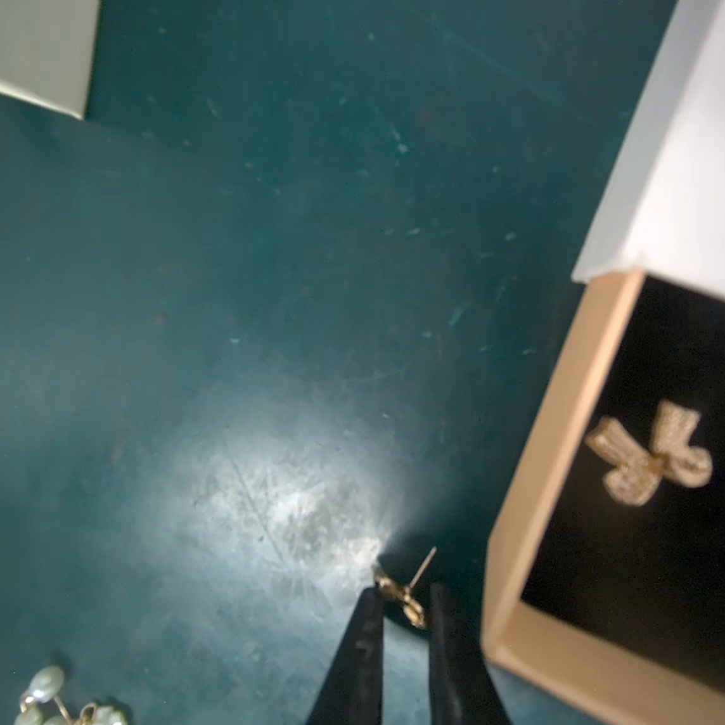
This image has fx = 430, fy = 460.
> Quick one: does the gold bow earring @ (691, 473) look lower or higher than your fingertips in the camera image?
higher
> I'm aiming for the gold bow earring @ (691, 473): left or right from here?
right
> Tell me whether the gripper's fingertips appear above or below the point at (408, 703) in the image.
above
